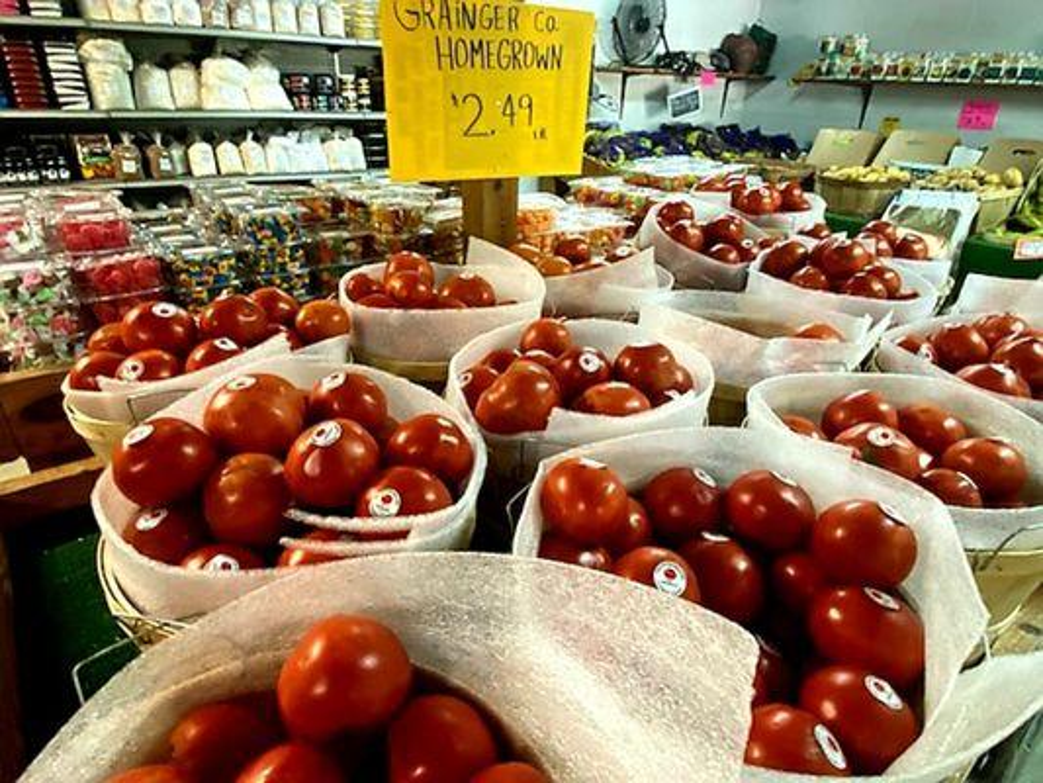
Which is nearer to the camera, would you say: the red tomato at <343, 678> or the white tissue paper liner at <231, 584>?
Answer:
the red tomato
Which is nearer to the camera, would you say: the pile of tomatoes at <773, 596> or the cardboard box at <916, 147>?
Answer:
the pile of tomatoes
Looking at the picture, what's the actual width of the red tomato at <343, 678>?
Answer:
8.0 centimeters
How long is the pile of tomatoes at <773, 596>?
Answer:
33.0 centimeters
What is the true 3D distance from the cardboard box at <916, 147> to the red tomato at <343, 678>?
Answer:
329.2 centimeters
